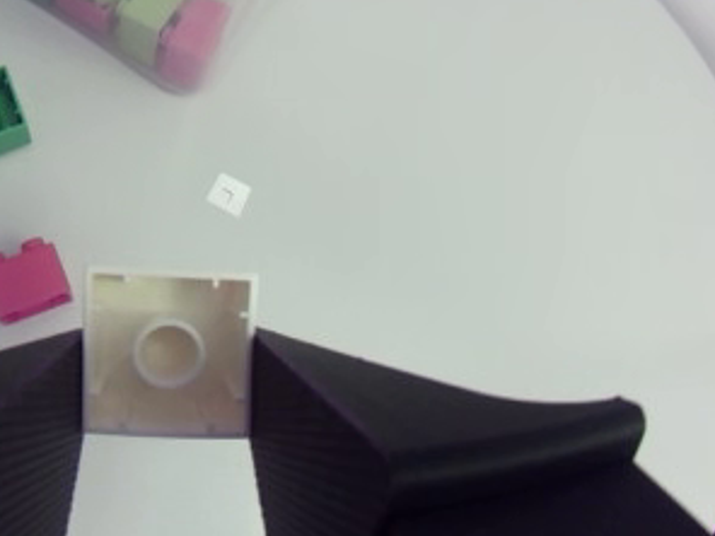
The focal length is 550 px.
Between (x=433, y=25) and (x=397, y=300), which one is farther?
(x=433, y=25)

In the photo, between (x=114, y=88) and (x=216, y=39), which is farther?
(x=114, y=88)

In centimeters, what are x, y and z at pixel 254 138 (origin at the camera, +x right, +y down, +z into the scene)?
(-4.7, -6.0, 24.8)

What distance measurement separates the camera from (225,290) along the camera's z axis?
0.104m

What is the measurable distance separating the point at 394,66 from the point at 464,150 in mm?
61

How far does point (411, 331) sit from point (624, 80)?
30.4cm

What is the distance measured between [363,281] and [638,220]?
24.1 centimetres

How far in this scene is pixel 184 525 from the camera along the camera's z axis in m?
0.204

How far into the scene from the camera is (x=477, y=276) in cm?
28.9

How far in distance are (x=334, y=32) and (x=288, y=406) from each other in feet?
0.814

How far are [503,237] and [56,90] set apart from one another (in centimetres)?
24.3

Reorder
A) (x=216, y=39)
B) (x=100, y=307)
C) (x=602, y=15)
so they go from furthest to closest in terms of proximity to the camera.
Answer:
(x=602, y=15) > (x=216, y=39) > (x=100, y=307)

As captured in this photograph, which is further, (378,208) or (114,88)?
(378,208)

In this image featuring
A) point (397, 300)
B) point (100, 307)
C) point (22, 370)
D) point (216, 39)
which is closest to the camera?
point (22, 370)

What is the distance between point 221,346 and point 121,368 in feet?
0.063

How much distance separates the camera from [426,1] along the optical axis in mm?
319

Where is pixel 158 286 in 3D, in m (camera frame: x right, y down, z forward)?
(-0.037, 0.004, 0.099)

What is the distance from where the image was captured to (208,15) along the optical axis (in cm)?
16.9

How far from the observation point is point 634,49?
431 millimetres

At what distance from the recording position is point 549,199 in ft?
1.073

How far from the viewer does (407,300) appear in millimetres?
267

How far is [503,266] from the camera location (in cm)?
29.9

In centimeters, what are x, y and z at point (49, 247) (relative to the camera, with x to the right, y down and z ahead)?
(-10.6, -0.6, 17.0)
